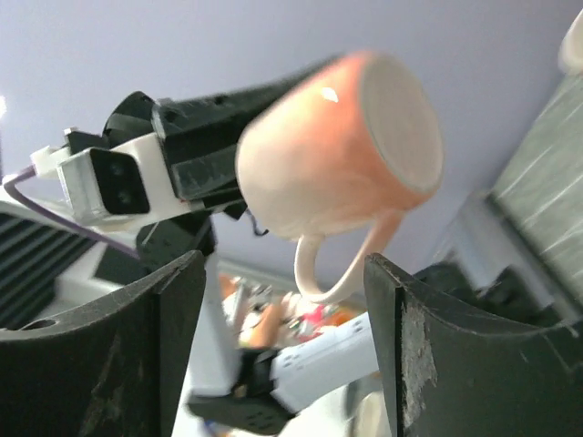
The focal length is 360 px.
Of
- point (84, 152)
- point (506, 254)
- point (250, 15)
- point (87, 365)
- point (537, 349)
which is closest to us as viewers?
point (537, 349)

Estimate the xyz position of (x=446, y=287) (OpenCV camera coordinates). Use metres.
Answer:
(0.153, 0.073, 0.367)

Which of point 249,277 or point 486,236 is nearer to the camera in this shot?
point 486,236

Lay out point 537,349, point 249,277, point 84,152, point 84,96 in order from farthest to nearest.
1. point 249,277
2. point 84,96
3. point 84,152
4. point 537,349

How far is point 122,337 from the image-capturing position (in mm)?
80

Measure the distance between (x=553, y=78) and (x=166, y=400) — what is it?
0.643 meters

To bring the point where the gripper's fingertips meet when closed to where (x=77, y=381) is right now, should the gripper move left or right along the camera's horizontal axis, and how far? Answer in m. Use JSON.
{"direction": "left", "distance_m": 0.037}

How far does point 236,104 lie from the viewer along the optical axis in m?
0.239

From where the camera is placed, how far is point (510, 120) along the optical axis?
0.559 meters

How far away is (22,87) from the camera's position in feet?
2.011

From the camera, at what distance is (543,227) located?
443 millimetres

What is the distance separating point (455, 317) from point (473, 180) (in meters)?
0.608

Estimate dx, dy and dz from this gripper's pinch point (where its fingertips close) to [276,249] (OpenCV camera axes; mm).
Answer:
(-42, 53, 585)

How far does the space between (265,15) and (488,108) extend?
36.9 centimetres

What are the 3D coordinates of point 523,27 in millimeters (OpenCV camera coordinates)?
(314, -263, 495)

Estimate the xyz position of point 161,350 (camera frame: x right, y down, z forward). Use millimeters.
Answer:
(-39, 39, 103)

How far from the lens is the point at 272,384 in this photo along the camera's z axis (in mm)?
380

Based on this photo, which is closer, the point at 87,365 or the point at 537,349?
the point at 537,349

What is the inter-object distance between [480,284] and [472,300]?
0.185m

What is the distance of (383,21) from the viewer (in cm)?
50.9

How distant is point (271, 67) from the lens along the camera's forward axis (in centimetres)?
55.5

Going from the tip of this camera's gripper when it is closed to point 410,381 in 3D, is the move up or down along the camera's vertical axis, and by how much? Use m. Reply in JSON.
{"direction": "down", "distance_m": 0.025}

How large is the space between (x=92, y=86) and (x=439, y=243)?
68.0cm

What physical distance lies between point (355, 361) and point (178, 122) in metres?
0.296

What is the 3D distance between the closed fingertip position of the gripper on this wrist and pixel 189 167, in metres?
0.121

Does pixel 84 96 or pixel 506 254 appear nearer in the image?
pixel 506 254

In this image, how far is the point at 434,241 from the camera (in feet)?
2.265
